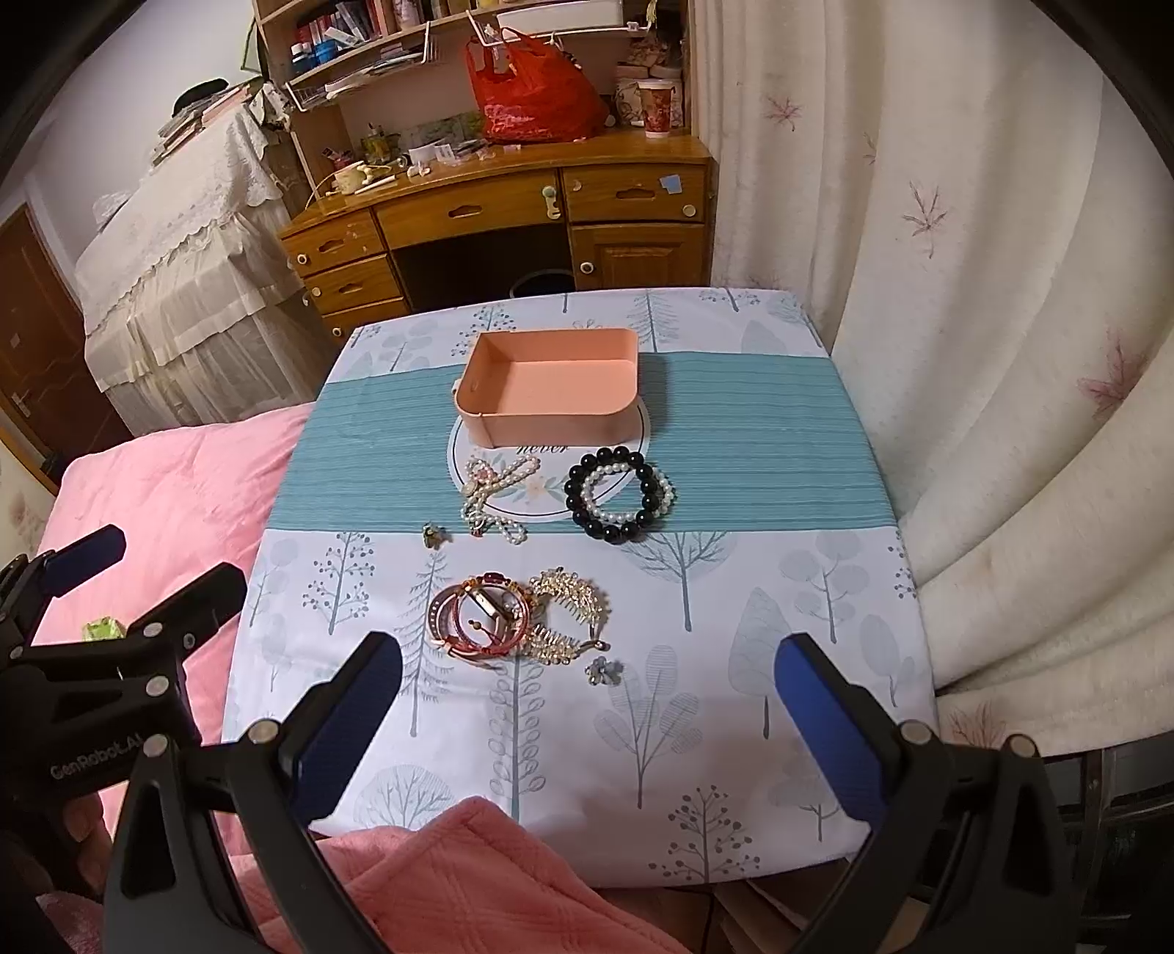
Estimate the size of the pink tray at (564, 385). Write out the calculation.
True span ≈ 19.0 cm
Edge pixels: (453, 389), (636, 386)
Span in the image = sqrt((636 - 453)^2 + (389 - 386)^2) = 183 px
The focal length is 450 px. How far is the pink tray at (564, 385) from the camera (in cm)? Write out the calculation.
Depth = focal length * true span / span in the image = 450 * 19.0 / 183 = 46.7 cm
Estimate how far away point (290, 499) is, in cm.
43.9
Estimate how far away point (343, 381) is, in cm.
53.4
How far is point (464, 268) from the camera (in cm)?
138.8
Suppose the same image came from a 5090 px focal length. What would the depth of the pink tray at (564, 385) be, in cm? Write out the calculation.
Depth = focal length * true span / span in the image = 5090 * 19.0 / 183 = 528.5 cm
